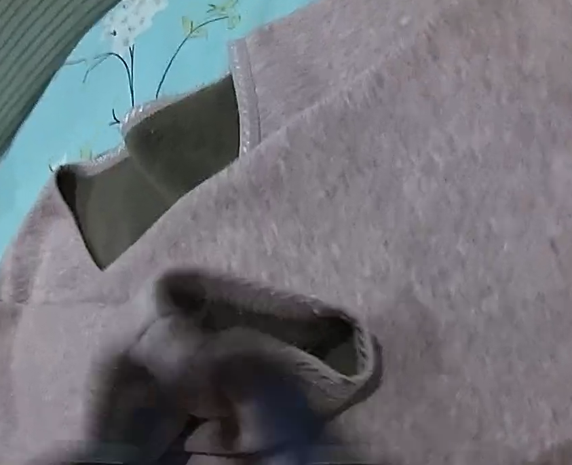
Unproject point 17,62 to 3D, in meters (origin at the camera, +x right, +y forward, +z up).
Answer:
(-0.247, 0.311, 0.170)

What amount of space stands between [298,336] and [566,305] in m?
0.084

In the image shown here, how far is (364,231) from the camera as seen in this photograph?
0.148 metres

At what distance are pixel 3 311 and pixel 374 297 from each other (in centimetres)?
26.8

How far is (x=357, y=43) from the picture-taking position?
160mm

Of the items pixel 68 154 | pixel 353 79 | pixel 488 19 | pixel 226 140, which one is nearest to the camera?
pixel 488 19

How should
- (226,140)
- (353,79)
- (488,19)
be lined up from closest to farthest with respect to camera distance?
(488,19)
(353,79)
(226,140)

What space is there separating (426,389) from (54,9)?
0.385 meters

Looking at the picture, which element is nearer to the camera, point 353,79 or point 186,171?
point 353,79

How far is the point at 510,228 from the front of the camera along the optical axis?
11.6 cm

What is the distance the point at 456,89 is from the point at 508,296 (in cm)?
7.2

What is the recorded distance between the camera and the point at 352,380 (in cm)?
12.2

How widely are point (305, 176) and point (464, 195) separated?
2.38 inches

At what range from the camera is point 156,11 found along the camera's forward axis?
262mm

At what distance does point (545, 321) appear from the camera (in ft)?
0.334

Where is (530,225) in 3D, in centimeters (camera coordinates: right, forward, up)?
(7.5, 11.2, 0.3)

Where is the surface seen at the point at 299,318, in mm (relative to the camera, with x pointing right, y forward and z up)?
(4, 125, -26)

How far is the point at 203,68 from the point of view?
0.715 feet

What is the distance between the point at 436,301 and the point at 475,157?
0.049m

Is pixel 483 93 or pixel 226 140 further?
pixel 226 140

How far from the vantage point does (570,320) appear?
97 millimetres

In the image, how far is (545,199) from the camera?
10.8 cm
